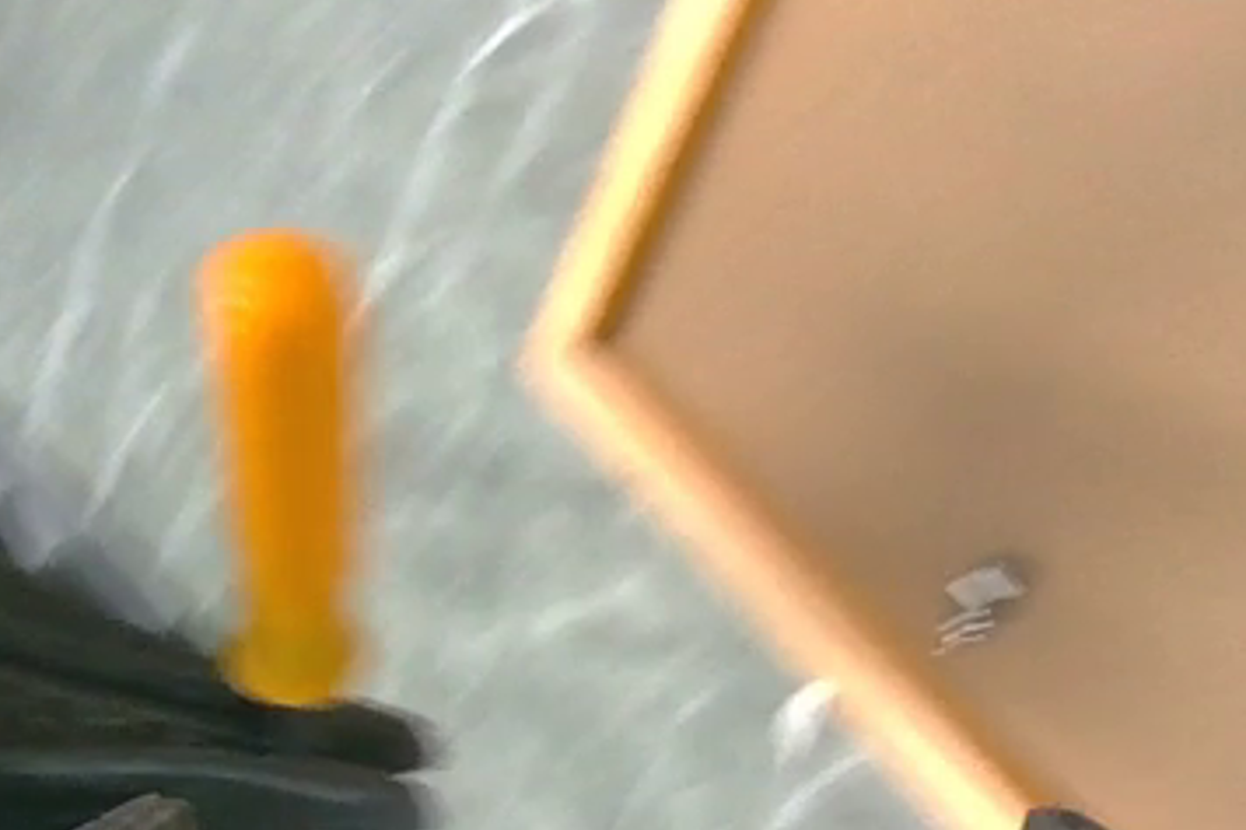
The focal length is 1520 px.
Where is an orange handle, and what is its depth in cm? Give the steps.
Position in the image: (271, 281)
Endpoints: (227, 469), (349, 468)
Apparent span = √((349 - 227)² + (469 - 468)²) = 122 px
Real span ≈ 1.4 cm
Distance = focal length × real span / apparent span = 1520 × 1.4 / 122 = 17.4 cm
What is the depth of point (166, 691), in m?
0.22
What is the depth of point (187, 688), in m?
0.22
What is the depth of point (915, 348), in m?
0.29
